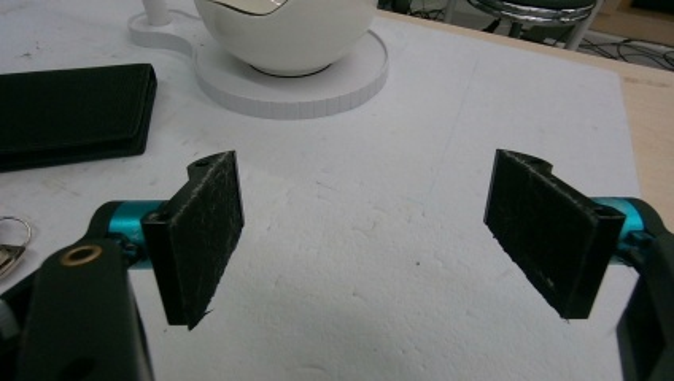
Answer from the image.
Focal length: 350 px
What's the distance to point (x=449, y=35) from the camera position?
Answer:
~14.4 inches
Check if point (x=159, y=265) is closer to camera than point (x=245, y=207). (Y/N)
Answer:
Y
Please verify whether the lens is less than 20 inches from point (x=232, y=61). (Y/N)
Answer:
Y
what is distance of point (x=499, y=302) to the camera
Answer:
~6.4 inches
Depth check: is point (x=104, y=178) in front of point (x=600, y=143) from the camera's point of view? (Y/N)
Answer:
Y
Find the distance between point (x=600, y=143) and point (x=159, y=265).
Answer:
~11.5 inches
